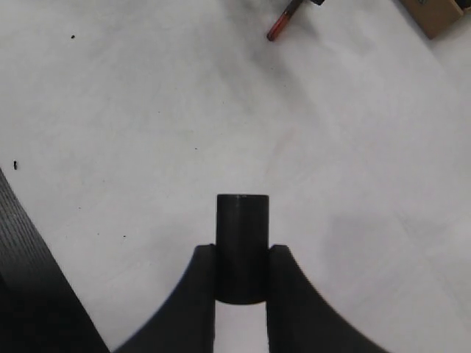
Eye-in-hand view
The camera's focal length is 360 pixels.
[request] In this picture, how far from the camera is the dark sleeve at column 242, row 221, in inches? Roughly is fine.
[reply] 4
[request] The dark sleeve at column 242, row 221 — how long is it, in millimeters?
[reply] 32
